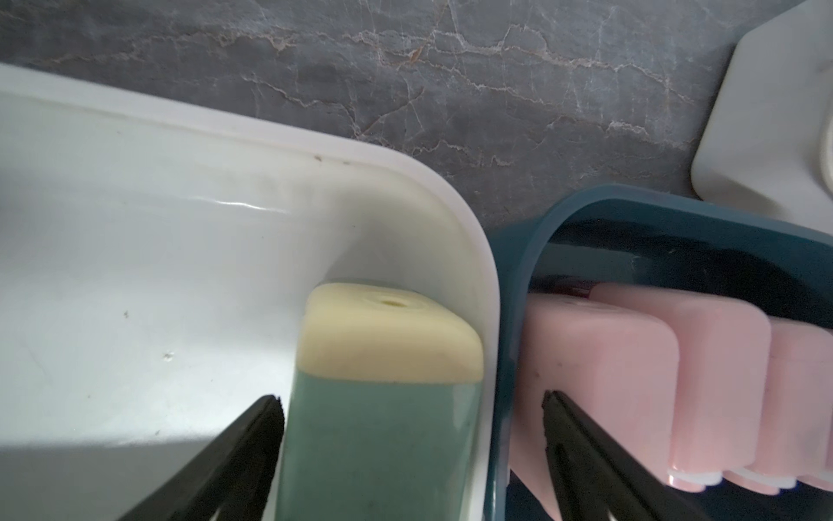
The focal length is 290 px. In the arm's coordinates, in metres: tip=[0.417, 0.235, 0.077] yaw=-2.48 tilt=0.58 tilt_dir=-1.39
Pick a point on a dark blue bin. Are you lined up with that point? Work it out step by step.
Dark blue bin: pixel (698, 235)
Spot straight below the gripper: (412, 418)
Error right in the image ~ 0.172 m
Error up in the image ~ 0.063 m
Image right, in the arm's axes = (cos(yaw), sin(yaw)) = (cos(-2.48), sin(-2.48)) = (-0.789, -0.614)
Image up, in the arm's axes = (-sin(yaw), cos(yaw)) = (0.614, -0.789)
Move = error right * image right + error up * image up = 0.172 * (-0.789, -0.614) + 0.063 * (0.614, -0.789) = (-0.097, -0.155) m
New position = tip + move = (0.417, 0.235) + (-0.097, -0.155) = (0.320, 0.080) m
Distance to move = sqrt((-0.097)**2 + (-0.155)**2) = 0.183 m
Lined up (within 0.02 m)? 0.183 >= 0.02, so no
